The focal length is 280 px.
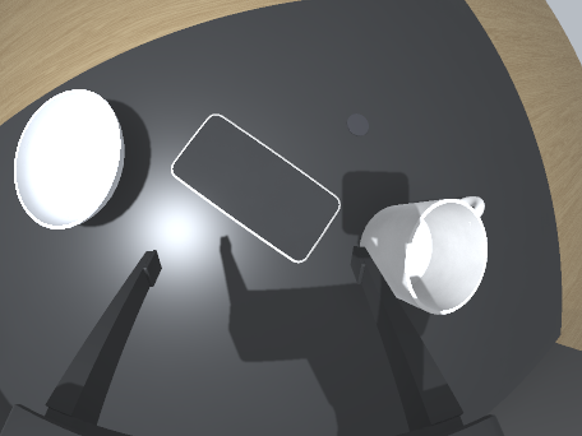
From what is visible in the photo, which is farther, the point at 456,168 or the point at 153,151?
the point at 456,168

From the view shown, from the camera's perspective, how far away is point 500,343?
30.7cm

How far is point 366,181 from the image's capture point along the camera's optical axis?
0.27m

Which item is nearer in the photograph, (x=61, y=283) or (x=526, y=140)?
(x=61, y=283)

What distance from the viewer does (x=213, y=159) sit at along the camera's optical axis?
0.778 ft

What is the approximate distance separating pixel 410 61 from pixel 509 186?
0.22 m

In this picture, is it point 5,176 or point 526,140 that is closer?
point 5,176

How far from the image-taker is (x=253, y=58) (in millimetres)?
252

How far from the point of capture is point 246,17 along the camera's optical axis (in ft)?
0.82

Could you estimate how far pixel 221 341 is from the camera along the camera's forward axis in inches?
9.60

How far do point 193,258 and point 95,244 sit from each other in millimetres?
103

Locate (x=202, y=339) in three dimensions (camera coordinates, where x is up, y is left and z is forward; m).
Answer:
(-0.118, 0.083, 0.241)

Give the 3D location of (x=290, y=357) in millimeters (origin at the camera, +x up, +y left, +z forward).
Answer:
(-139, -1, 255)

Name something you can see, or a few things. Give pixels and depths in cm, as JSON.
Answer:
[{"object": "mug", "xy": [434, 251], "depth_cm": 27.3}, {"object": "bowl", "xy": [69, 159], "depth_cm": 21.5}, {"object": "phone", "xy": [255, 188], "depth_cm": 24.3}]

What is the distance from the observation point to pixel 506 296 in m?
0.31

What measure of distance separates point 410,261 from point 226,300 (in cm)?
18.8

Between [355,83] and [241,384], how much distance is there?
335mm

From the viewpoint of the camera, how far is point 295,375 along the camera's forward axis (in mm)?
255
